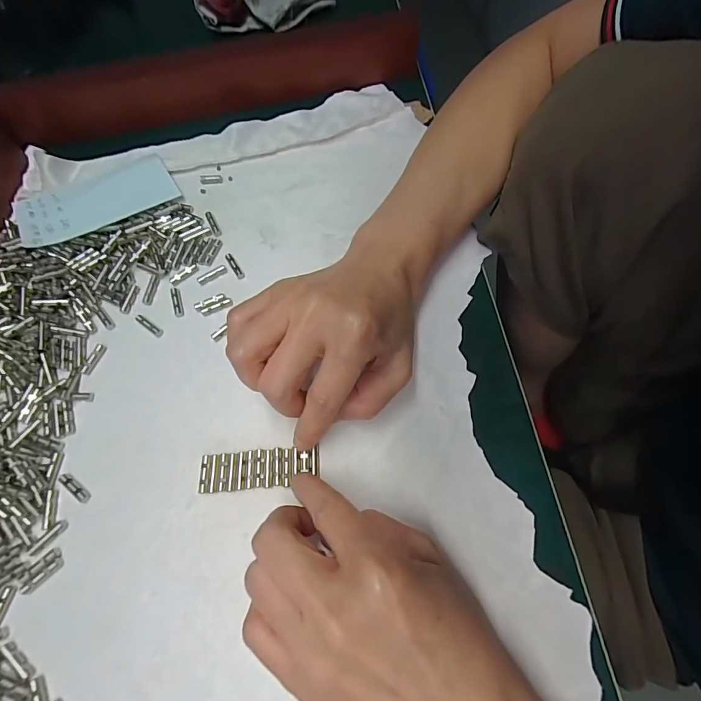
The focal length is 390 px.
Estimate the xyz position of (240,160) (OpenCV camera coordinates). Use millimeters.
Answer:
(-85, -147, 304)

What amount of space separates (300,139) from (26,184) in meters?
0.210

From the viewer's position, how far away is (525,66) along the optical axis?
0.821 feet

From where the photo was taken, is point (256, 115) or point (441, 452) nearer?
point (441, 452)

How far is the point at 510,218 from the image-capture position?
0.796 ft

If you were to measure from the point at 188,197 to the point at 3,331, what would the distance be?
14.7 cm

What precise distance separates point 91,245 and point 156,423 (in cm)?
13.3

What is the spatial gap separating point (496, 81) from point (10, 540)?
0.390 meters

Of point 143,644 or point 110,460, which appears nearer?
point 143,644

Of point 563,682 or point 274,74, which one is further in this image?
point 274,74

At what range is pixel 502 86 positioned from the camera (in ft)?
0.826

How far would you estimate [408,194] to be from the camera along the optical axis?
0.791 ft

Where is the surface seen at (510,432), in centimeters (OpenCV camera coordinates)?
(8.9, 4.5, 21.7)

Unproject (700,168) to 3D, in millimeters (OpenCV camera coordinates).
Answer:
(155, -81, 172)

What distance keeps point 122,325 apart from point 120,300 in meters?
0.018

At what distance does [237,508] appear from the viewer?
0.686 ft

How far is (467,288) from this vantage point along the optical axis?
9.98 inches

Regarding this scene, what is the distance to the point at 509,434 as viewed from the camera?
21.6cm

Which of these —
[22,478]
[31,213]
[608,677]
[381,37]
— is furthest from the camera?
[381,37]

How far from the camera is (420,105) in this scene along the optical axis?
1.049 feet

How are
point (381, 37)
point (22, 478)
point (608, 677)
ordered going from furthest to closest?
point (381, 37) > point (22, 478) > point (608, 677)

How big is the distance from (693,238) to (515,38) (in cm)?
18.8

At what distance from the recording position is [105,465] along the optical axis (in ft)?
0.728
